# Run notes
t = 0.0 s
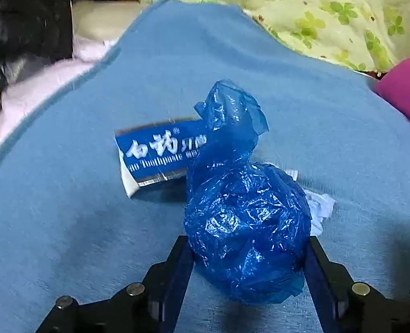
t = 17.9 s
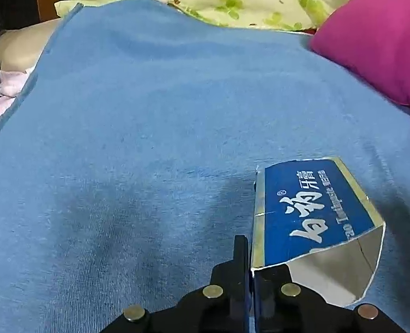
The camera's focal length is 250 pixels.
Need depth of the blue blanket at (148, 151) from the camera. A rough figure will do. 0.24 metres
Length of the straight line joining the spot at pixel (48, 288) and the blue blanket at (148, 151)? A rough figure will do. 0.15 metres
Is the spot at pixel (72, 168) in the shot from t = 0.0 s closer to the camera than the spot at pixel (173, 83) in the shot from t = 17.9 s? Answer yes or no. yes
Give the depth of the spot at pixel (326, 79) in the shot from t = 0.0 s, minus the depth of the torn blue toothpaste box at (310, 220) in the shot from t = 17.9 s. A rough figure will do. 0.32 metres
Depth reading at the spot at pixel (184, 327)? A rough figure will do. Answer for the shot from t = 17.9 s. 0.06 metres
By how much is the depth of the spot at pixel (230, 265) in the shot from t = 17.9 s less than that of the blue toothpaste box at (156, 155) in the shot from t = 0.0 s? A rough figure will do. 0.09 metres
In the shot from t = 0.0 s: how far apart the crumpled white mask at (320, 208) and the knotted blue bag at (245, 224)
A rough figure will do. 0.10 metres
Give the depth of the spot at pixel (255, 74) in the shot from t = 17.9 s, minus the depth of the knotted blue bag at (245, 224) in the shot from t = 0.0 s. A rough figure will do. 0.24 metres
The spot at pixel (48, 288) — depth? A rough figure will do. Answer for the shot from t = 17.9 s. 0.14 metres
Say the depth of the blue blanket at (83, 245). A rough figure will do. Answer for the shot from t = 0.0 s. 0.16 metres
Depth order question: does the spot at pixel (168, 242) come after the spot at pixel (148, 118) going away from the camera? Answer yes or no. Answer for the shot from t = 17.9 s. no
